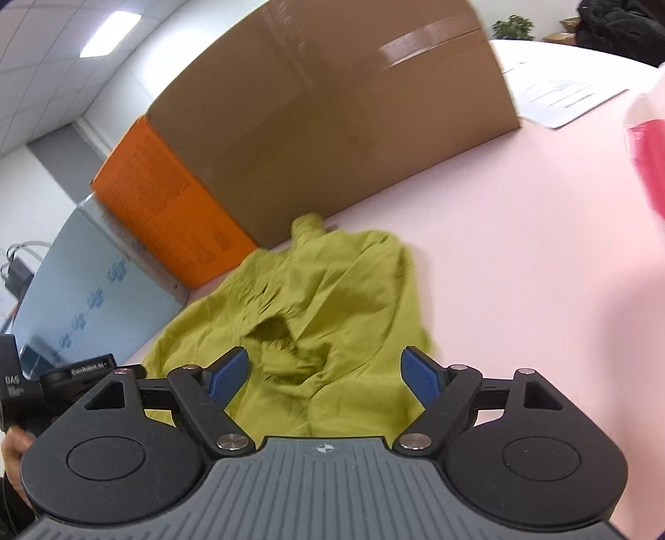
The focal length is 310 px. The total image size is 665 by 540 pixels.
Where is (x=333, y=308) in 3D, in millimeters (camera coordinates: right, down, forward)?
(8, 23, 239)

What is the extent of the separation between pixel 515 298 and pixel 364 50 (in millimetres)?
292

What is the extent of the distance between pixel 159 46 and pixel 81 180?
1.791 m

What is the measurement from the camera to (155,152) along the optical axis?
1.216 ft

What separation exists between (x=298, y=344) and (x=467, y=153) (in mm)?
318

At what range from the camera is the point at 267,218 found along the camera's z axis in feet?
1.449

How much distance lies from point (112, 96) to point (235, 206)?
3.967 m

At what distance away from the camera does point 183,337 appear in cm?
38.6

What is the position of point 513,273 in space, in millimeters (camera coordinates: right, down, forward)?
(154, -4, 219)

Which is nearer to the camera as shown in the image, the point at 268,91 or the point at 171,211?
the point at 268,91

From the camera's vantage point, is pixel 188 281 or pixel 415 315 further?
pixel 188 281

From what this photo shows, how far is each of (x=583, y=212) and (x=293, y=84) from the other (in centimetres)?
32.9

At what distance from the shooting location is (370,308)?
9.22 inches

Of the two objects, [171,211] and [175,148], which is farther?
[171,211]

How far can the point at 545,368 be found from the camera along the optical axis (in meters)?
0.158

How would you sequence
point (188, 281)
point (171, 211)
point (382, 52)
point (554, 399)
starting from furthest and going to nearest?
point (188, 281)
point (171, 211)
point (382, 52)
point (554, 399)

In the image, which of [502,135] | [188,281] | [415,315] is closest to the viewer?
[415,315]

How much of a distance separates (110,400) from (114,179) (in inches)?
18.55

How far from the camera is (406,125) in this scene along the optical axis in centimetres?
33.5

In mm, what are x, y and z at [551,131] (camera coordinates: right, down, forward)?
(297, -190, 289)

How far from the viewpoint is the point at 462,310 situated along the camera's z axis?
228 mm

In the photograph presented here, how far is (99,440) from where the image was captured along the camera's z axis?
0.154 feet

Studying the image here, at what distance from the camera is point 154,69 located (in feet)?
8.694
